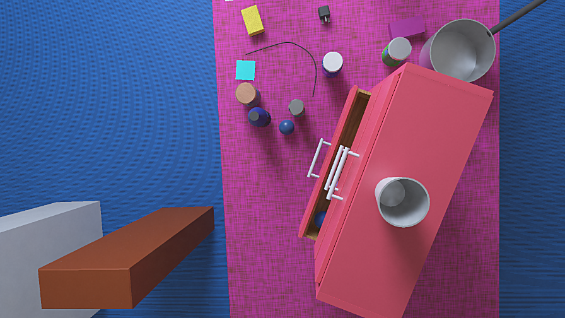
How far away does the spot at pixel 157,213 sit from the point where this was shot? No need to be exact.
Approx. 2012 mm
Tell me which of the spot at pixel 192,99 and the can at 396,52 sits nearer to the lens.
The can at 396,52
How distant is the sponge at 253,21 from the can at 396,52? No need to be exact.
Approx. 504 mm
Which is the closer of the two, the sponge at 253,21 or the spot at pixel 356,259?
The spot at pixel 356,259
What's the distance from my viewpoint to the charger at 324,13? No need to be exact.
Approx. 1154 mm
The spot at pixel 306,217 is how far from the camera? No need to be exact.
Approx. 988 mm
